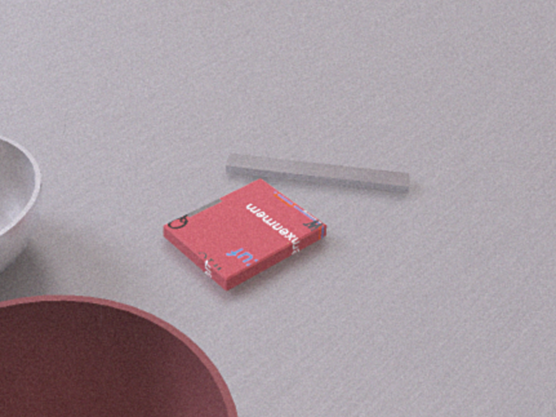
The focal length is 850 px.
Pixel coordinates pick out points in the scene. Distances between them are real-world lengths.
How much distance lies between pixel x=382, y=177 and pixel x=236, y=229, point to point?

~91 millimetres

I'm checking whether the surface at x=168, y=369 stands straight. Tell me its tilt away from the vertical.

~15 deg

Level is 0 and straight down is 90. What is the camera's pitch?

~38 deg

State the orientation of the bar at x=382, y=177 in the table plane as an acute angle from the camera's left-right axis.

~8 deg

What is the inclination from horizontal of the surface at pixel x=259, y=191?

~0 deg

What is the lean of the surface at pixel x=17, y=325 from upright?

~11 deg

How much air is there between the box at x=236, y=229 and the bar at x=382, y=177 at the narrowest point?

~12 millimetres

